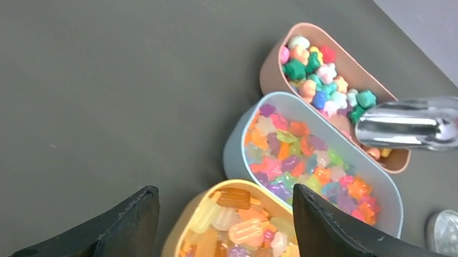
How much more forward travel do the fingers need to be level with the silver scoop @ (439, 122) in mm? 158 mm
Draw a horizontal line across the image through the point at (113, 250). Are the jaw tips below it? no
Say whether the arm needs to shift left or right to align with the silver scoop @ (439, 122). right
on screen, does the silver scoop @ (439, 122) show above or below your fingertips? above
